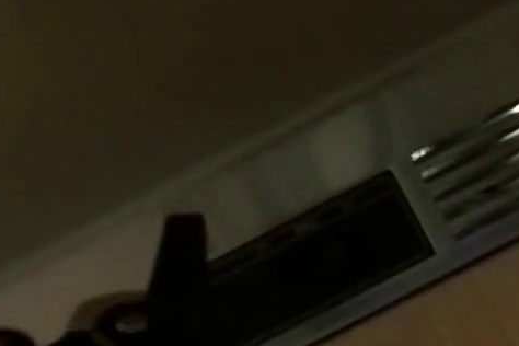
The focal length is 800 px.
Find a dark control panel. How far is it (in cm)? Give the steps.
Pixel: (332, 251)
Edge pixels: (292, 218), (337, 304)
Apparent span = √((337 - 292)² + (304 - 218)²) = 97 px
Actual span ≈ 3.1 cm
Depth = focal length × actual span / apparent span = 800 × 3.1 / 97 = 25.6 cm
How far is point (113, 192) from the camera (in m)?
0.257
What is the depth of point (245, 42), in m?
0.231
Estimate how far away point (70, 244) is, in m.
0.265
